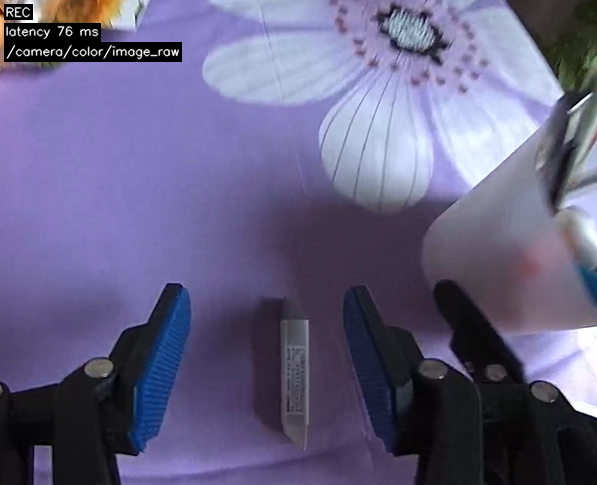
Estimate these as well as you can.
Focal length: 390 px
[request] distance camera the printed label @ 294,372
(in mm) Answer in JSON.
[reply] {"result_mm": 146}
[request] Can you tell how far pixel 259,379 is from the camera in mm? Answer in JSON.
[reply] {"result_mm": 158}
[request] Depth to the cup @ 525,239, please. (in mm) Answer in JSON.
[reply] {"result_mm": 102}
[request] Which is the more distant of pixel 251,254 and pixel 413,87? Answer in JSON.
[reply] {"result": "pixel 413,87"}
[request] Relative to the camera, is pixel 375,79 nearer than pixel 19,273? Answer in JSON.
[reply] {"result": false}
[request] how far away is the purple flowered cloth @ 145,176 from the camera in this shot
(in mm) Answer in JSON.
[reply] {"result_mm": 176}
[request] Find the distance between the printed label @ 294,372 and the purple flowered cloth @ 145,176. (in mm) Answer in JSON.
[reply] {"result_mm": 114}
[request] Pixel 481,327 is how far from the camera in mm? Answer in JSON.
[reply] {"result_mm": 130}
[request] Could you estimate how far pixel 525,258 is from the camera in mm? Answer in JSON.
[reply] {"result_mm": 104}
